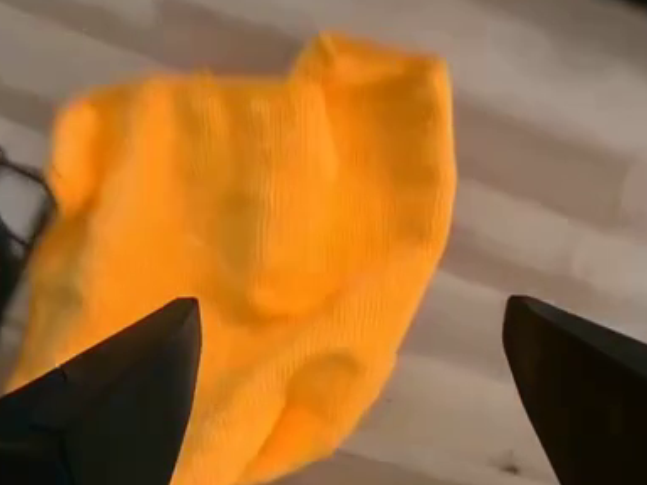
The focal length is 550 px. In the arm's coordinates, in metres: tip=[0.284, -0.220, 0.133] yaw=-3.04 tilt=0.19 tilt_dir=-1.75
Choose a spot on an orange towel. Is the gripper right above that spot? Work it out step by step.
Orange towel: pixel (255, 191)
Where the gripper would land: (318, 218)
Offset right in the image ≈ -0.027 m
Offset up in the image ≈ 0.012 m
Image right, in the arm's axes = (cos(yaw), sin(yaw)) = (cos(-3.04), sin(-3.04)) = (-0.995, -0.101)
Image up, in the arm's axes = (-sin(yaw), cos(yaw)) = (0.101, -0.995)
Move = offset right × image right + offset up × image up = -0.027 × (-0.995, -0.101) + 0.012 × (0.101, -0.995) = (0.028, -0.009) m
Target = tip + move = (0.284, -0.220) + (0.028, -0.009) = (0.312, -0.229) m
Distance to move = √(0.028² + (-0.009)²) = 0.029 m
Lined up (within 0.02 m)? 0.029 ≥ 0.02, so no
